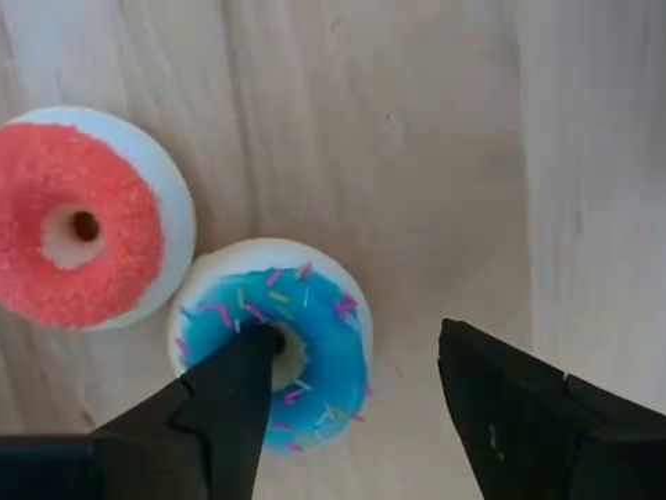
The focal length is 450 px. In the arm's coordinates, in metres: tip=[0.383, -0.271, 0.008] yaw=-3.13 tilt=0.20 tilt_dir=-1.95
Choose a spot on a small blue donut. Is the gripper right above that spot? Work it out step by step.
Small blue donut: at (286, 297)
Spot straight below the gripper: (351, 333)
Gap right in the image ~ -0.016 m
Gap up in the image ~ 0.013 m
Image right, in the arm's axes = (cos(yaw), sin(yaw)) = (cos(-3.13), sin(-3.13)) = (-1.000, -0.012)
Image up, in the arm's axes = (-sin(yaw), cos(yaw)) = (0.012, -1.000)
Move = gap right * image right + gap up * image up = -0.016 * (-1.000, -0.012) + 0.013 * (0.012, -1.000) = (0.016, -0.013) m
Target = tip + move = (0.383, -0.271) + (0.016, -0.013) = (0.399, -0.284) m
Length of the move = sqrt(0.016**2 + (-0.013)**2) = 0.021 m
Lined up (within 0.02 m)? 0.021 >= 0.02, so no
